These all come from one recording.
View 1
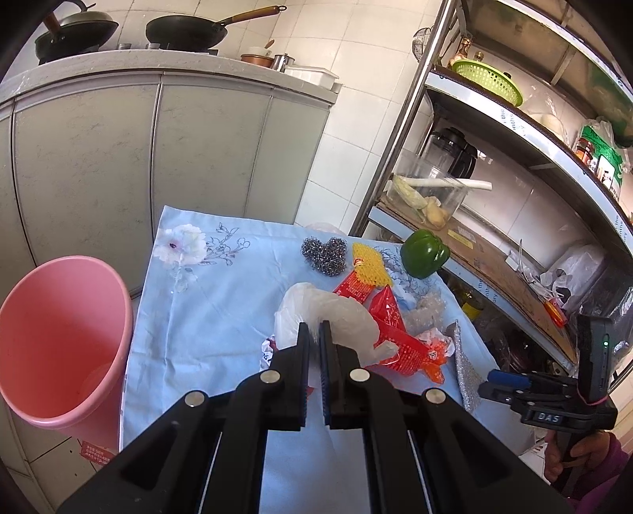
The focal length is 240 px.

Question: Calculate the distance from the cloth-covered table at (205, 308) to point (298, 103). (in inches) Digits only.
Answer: 33.4

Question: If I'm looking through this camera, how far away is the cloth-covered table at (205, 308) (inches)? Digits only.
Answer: 9.6

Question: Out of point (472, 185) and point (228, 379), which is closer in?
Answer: point (228, 379)

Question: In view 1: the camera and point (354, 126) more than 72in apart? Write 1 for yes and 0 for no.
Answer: 0

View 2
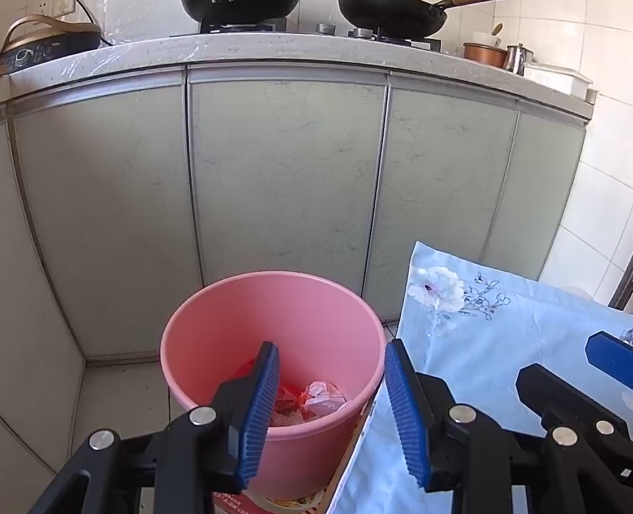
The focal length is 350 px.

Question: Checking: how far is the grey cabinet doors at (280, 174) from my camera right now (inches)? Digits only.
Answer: 26.7

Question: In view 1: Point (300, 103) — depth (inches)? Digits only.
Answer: 30.6

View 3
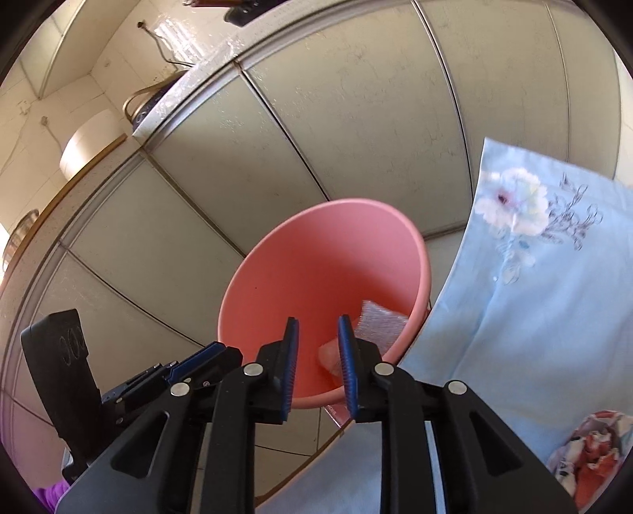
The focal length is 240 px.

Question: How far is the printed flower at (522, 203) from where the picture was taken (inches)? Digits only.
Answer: 6.2

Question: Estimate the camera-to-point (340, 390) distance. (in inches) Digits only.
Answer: 5.6

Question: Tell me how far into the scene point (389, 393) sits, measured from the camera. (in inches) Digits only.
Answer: 2.6

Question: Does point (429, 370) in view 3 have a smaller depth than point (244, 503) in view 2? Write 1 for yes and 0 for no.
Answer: 1

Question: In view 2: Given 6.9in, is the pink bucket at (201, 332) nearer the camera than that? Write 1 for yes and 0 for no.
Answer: 0

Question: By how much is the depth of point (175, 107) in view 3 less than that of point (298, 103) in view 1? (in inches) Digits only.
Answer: 13.3

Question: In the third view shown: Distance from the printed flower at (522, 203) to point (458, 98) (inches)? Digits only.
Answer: 15.6

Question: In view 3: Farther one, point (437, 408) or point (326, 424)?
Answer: point (326, 424)

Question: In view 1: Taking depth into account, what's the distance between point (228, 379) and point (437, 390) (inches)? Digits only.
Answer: 7.2

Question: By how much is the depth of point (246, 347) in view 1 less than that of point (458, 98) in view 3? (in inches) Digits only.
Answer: 6.0

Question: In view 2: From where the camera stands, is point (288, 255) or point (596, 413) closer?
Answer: point (596, 413)

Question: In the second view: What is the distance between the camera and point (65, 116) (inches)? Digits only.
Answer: 19.1

